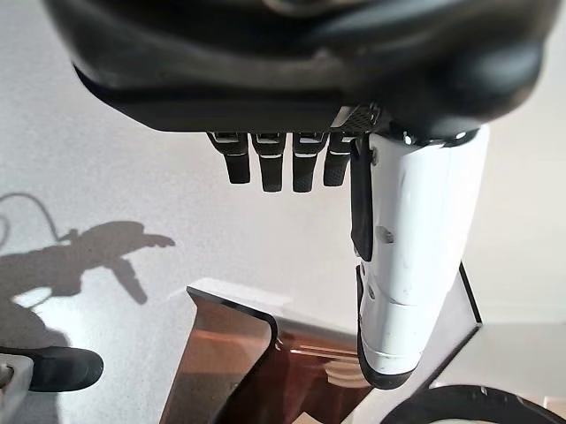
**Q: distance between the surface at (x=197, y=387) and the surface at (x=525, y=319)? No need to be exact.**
1.50 meters.

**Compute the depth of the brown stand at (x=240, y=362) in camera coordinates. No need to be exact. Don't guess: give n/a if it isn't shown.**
0.68 meters.

